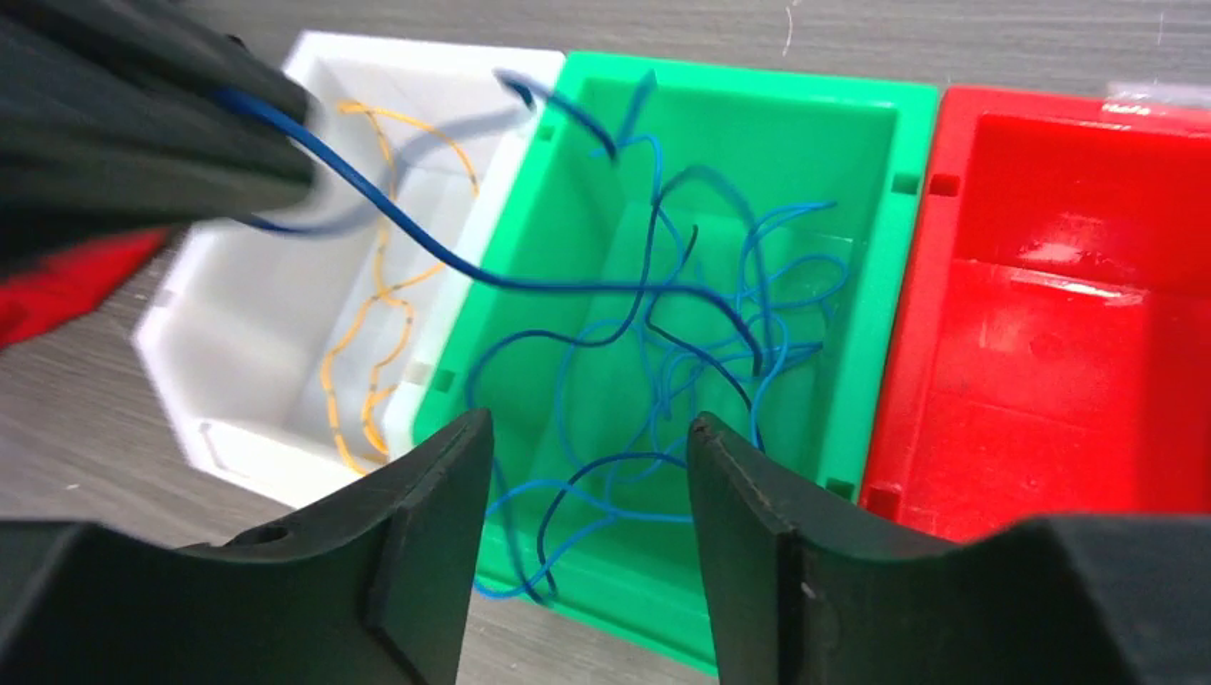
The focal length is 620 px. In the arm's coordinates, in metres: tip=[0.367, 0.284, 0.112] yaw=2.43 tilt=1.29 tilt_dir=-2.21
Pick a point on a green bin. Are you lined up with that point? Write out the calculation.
Green bin: pixel (813, 139)
Going straight down, the gripper lands at: (648, 494)
Offset right in the image ≈ 0.068 m
Offset up in the image ≈ 0.100 m
Image right, in the arm's axes = (cos(yaw), sin(yaw)) = (cos(2.43), sin(2.43)) = (-0.757, 0.653)
Image up, in the arm's axes = (-sin(yaw), cos(yaw)) = (-0.653, -0.757)
Move = offset right × image right + offset up × image up = 0.068 × (-0.757, 0.653) + 0.100 × (-0.653, -0.757) = (-0.117, -0.031) m
New position = tip + move = (0.367, 0.284) + (-0.117, -0.031) = (0.250, 0.253) m
Length of the move = √((-0.117)² + (-0.031)²) = 0.121 m
Lined up (within 0.02 m)? 0.121 ≥ 0.02, so no
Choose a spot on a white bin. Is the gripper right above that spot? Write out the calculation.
White bin: pixel (263, 293)
Going straight down, the gripper lands at: (648, 494)
Offset right in the image ≈ -0.149 m
Offset up in the image ≈ 0.080 m
Image right, in the arm's axes = (cos(yaw), sin(yaw)) = (cos(2.43), sin(2.43)) = (-0.757, 0.653)
Image up, in the arm's axes = (-sin(yaw), cos(yaw)) = (-0.653, -0.757)
Move = offset right × image right + offset up × image up = -0.149 × (-0.757, 0.653) + 0.080 × (-0.653, -0.757) = (0.061, -0.158) m
New position = tip + move = (0.367, 0.284) + (0.061, -0.158) = (0.428, 0.126) m
Length of the move = √(0.061² + (-0.158)²) = 0.169 m
Lined up (within 0.02 m)? 0.169 ≥ 0.02, so no
